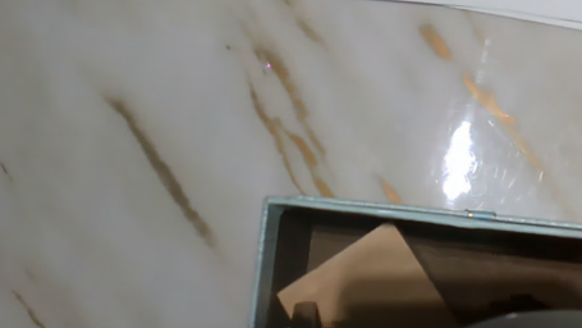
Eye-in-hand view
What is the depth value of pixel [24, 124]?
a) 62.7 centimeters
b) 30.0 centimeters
b)
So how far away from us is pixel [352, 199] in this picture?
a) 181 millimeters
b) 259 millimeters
b)
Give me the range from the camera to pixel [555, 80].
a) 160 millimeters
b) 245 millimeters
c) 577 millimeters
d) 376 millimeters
b)
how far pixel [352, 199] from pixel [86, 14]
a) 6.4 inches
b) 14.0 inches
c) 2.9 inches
a)
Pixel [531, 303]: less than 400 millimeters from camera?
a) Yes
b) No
a)
